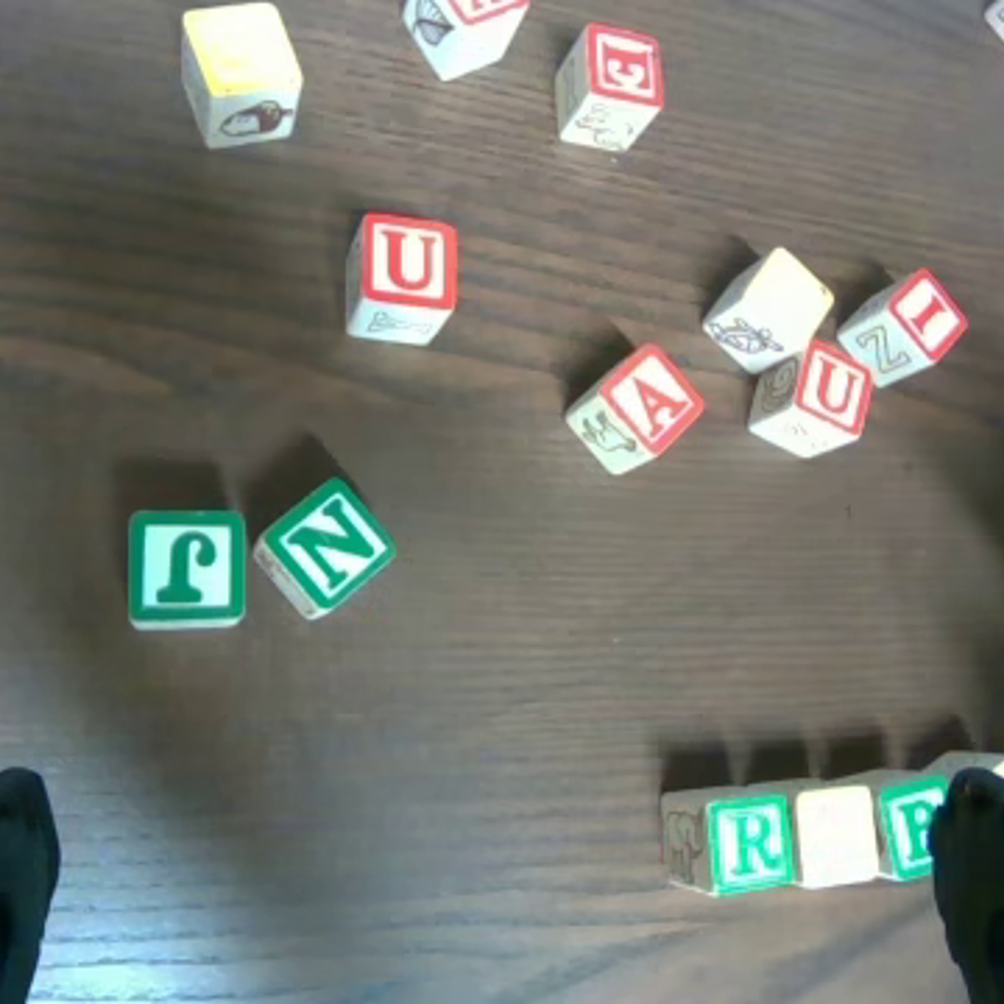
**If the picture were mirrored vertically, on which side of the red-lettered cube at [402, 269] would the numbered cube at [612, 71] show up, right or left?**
right

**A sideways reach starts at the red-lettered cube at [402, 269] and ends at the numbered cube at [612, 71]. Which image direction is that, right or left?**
right

